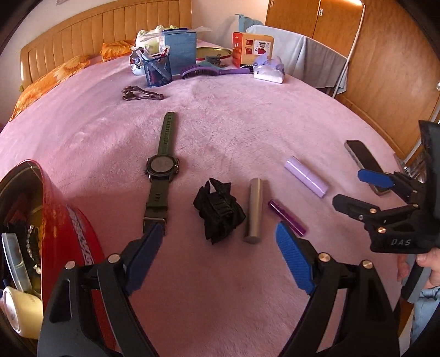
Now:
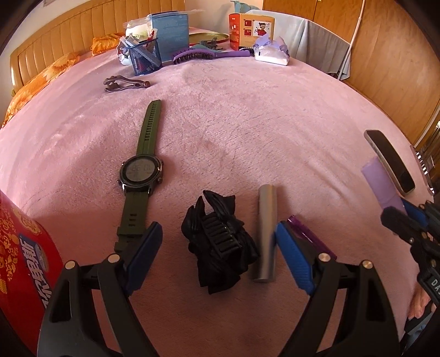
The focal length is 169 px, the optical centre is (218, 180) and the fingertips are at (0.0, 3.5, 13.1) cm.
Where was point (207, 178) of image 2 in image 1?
[212, 172]
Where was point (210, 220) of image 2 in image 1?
[213, 196]
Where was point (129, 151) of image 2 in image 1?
[152, 151]
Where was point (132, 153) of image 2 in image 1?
[155, 152]
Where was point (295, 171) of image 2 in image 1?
[277, 170]
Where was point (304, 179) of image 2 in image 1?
[284, 176]
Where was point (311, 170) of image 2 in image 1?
[290, 170]
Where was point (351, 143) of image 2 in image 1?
[329, 151]
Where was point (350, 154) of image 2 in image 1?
[327, 160]
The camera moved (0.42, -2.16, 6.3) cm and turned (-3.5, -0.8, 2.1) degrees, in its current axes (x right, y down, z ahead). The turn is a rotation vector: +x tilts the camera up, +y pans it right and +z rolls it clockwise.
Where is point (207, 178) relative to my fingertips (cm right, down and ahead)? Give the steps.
Match in image 1: (212, 172)
Lens distortion: small
With the camera's turn undone = (212, 172) rotated by (3.5, 0.8, -2.1) degrees = (214, 162)
Shift in y = 162 − 178 = -16 px
Pixels from centre = 162 − 180 = -18 px
Depth = (focal length × move down − pixels from centre × move ahead) ÷ shift = (169 × (-2.16) − (-18) × 6.3) ÷ (-16) = (-365.04 − (-113.4)) ÷ (-16) = -251.64 ÷ (-16) = 15.7 cm
Right of the camera = (x − centre x) × depth ÷ focal length = (207 − 218) × 15.7 ÷ 169 = -1.0 cm
Down from the camera = (y − centre y) × depth ÷ focal length = (178 − 180) × 15.7 ÷ 169 = -0.2 cm
Offset = (right, down, depth) − fingertips = (-1.0, -0.2, 15.7) − (0.0, 3.5, 13.1) = (-1.0, -3.7, 2.6) cm
Between the fingers? no
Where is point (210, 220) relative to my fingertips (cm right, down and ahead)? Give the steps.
Match in image 1: (213, 196)
Lens distortion: small
With the camera's turn undone = (213, 196) rotated by (3.5, 0.8, -2.1) degrees = (216, 186)
Shift in y = 186 − 220 = -34 px
Pixels from centre = 186 − 180 = 6 px
Depth = (focal length × move down − pixels from centre × move ahead) ÷ shift = (169 × (-2.16) − 6 × 6.3) ÷ (-34) = (-365.04 − 37.8) ÷ (-34) = -402.84 ÷ (-34) = 11.8 cm
Right of the camera = (x − centre x) × depth ÷ focal length = (210 − 218) × 11.8 ÷ 169 = -0.6 cm
Down from the camera = (y − centre y) × depth ÷ focal length = (220 − 180) × 11.8 ÷ 169 = 2.8 cm
Offset = (right, down, depth) − fingertips = (-0.6, 2.8, 11.8) − (0.0, 3.5, 13.1) = (-0.6, -0.7, -1.3) cm
Between the fingers? yes
